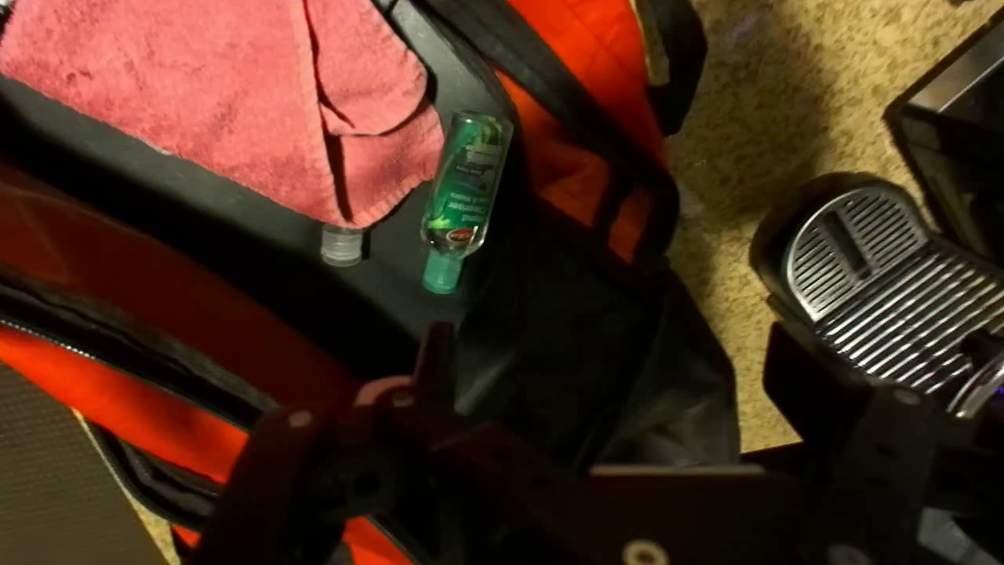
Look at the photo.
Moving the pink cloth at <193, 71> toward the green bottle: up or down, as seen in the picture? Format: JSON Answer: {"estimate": "down"}
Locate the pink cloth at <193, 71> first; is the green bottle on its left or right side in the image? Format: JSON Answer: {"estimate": "right"}
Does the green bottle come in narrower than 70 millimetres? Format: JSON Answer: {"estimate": true}
